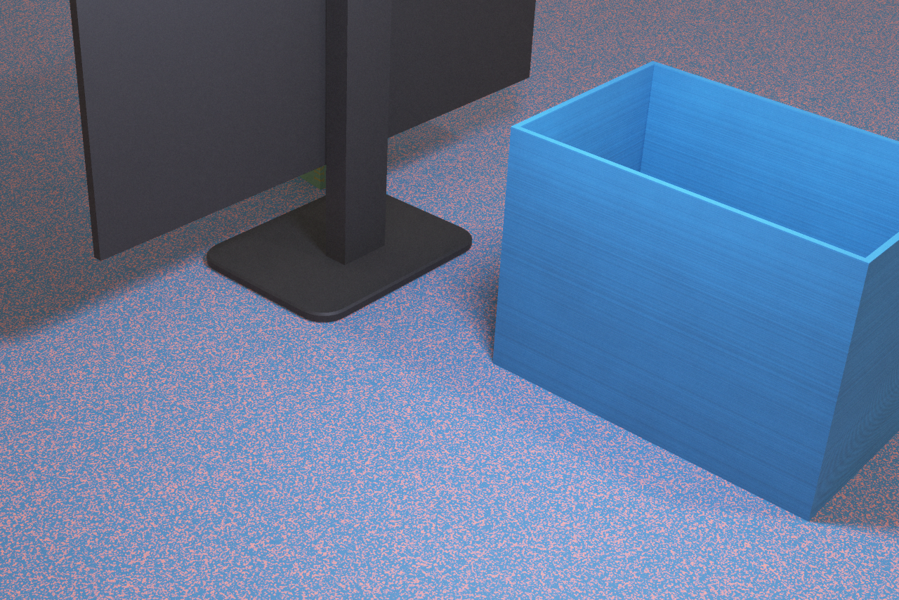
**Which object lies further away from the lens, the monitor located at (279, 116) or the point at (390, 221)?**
The point at (390, 221)

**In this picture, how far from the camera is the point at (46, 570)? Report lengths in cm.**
94.7 centimeters

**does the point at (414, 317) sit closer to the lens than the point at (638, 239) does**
No

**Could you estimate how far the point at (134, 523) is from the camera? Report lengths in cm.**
99.2 centimeters

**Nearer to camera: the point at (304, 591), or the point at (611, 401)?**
The point at (304, 591)

